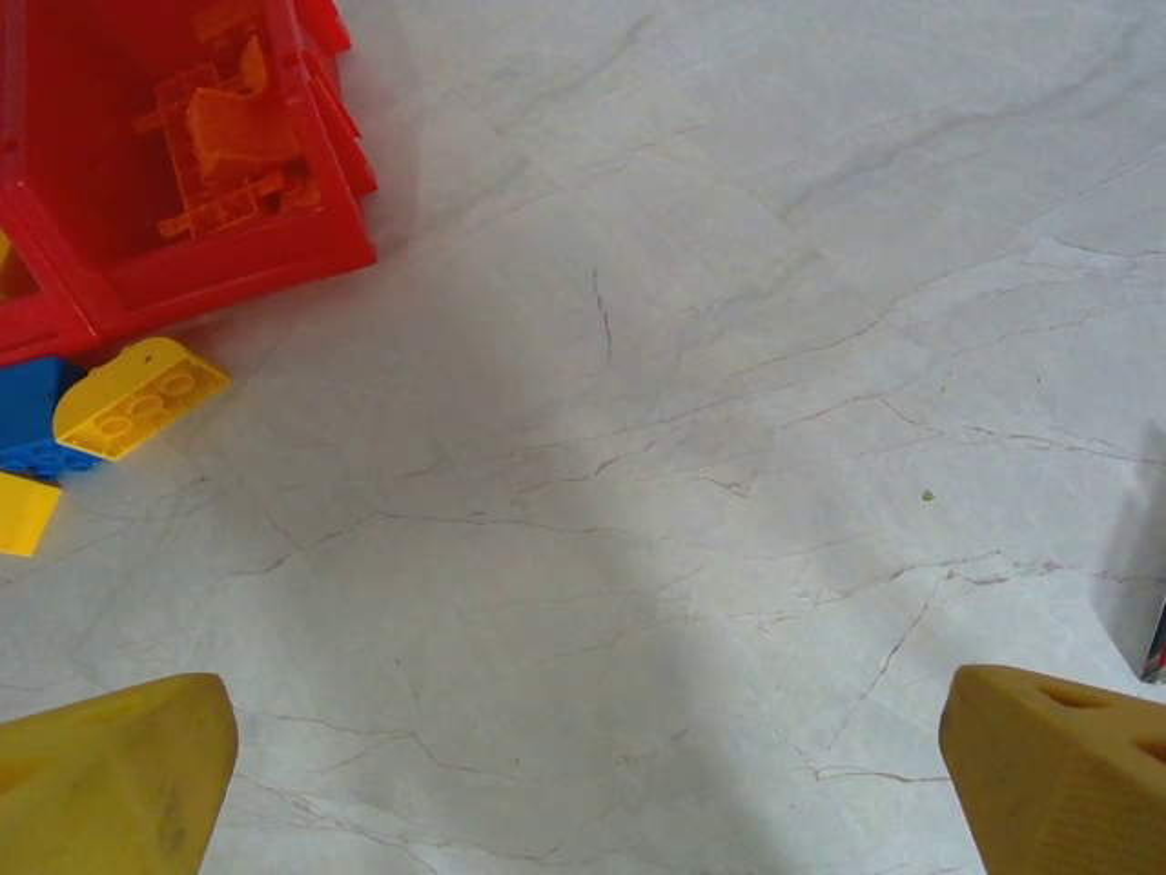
What's the sloped yellow lego located at (x=132, y=396)'s width?
(1) 0.018 meters
(2) 0.037 meters
Answer:
(2) 0.037 meters
I'd like the real length of the sloped yellow lego located at (x=132, y=396), please.
(1) 0.063 meters
(2) 0.112 meters
Answer:
(1) 0.063 meters
how far is it the sloped yellow lego located at (x=132, y=396) to the blue lego located at (x=33, y=387)
(1) 0.072 meters
(2) 0.187 meters
(3) 0.116 meters
(4) 0.045 meters
Answer:
(4) 0.045 meters
